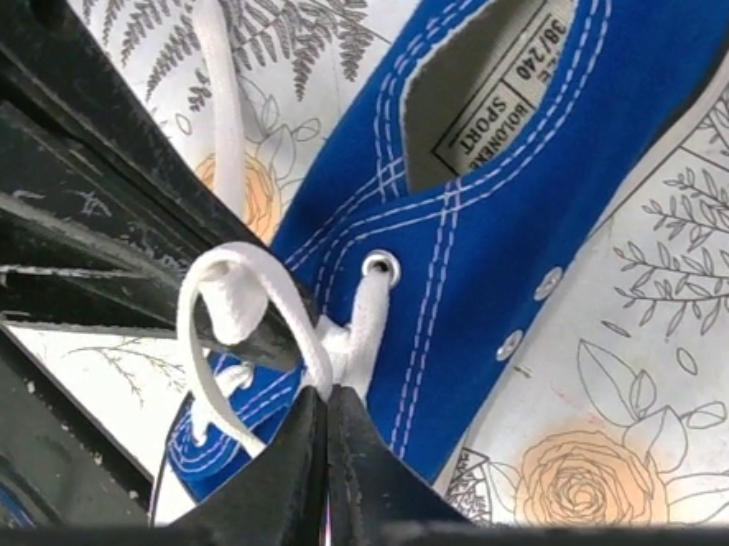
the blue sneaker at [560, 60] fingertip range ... 7.9 centimetres
